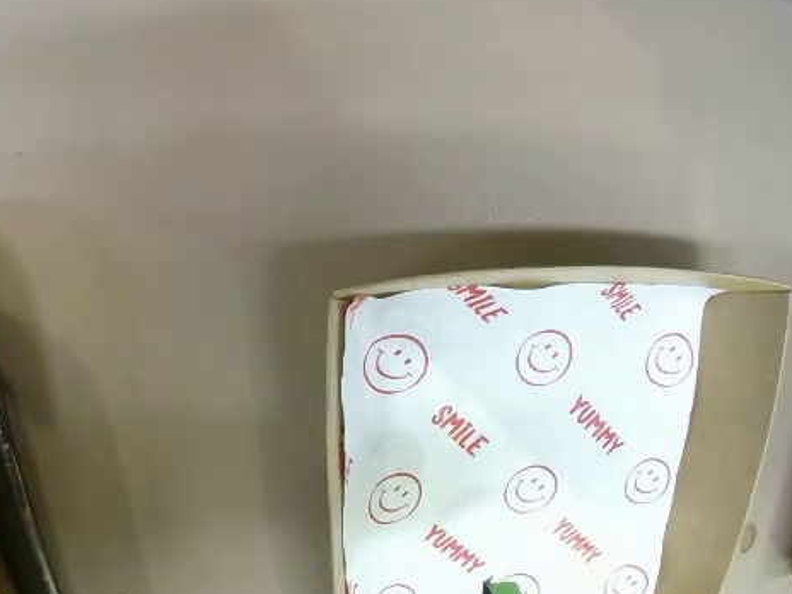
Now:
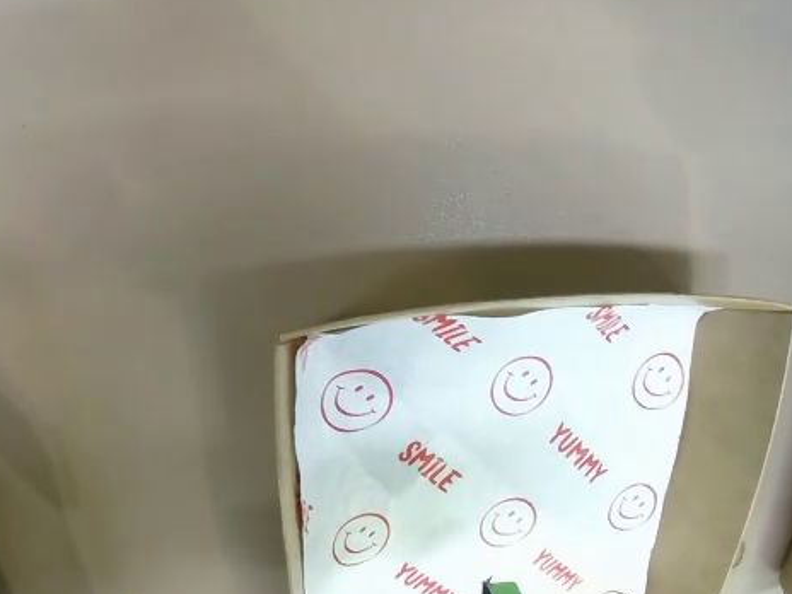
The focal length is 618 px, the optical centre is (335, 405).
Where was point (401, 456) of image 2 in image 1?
[434, 419]
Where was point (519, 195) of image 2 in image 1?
[541, 185]
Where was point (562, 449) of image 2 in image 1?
[581, 421]
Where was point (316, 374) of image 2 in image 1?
[361, 336]
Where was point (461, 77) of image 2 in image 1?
[491, 81]
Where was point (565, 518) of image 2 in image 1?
[584, 488]
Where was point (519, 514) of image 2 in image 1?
[541, 481]
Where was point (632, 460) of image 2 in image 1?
[646, 434]
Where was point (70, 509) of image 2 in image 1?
[126, 463]
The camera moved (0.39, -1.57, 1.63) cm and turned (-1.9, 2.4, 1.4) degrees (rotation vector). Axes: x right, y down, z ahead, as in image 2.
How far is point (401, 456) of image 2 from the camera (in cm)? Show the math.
Same point in image 1: (434, 419)
Lens distortion: small
Without the rotation = (434, 419) rotated by (1.9, -2.4, -1.4) degrees = (408, 396)
Parallax in y = 396 - 456 = -60 px
Pixels from centre = 396 - 405 = -9 px
Depth = (focal length * move down - pixels from centre * move ahead) / parallax = (618 * (-1.57) - (-9) * 1.63) / (-60) = (-970.26 - (-14.67)) / (-60) = -955.59 / (-60) = 15.9 cm
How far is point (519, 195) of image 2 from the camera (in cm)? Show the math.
Same point in image 1: (541, 185)
Lens distortion: too large to triangulate
Estimated depth ~ 13.9 cm
